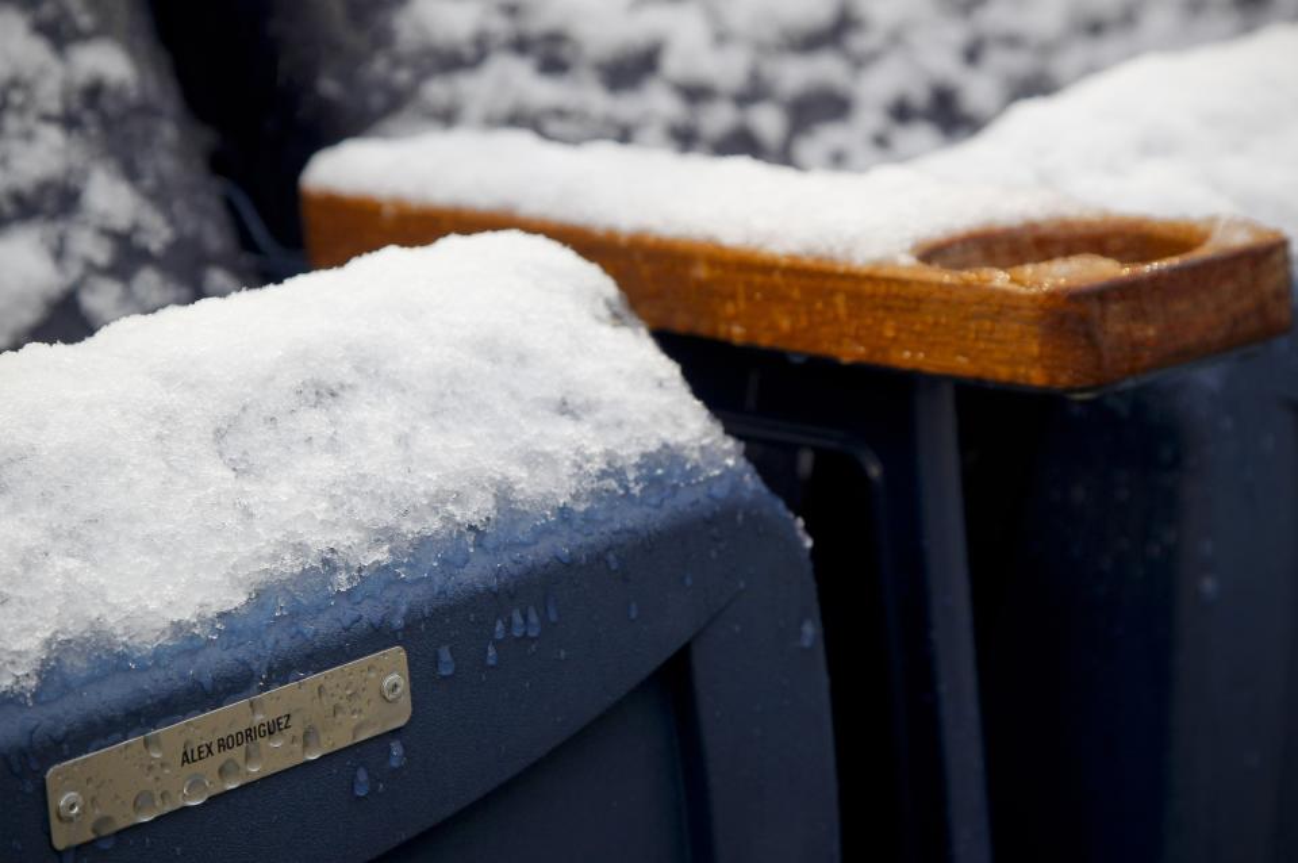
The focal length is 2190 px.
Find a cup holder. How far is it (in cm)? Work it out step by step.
Location: (1067, 249)
Endpoints: (918, 257), (1210, 236)
Span in the image = sqrt((1210 - 918)^2 + (257 - 236)^2) = 293 px
Real span: about 8.6 cm
Depth = focal length * real span / span in the image = 2190 * 8.6 / 293 = 64.3 cm
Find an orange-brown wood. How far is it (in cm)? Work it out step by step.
Location: (925, 303)
Endpoints: (310, 249), (1283, 317)
Span in the image = sqrt((1283 - 310)^2 + (317 - 249)^2) = 975 px
Real span: about 27.3 cm
Depth = focal length * real span / span in the image = 2190 * 27.3 / 975 = 61.3 cm
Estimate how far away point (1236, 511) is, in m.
0.74
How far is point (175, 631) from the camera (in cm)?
49.4
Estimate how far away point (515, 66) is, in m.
0.84
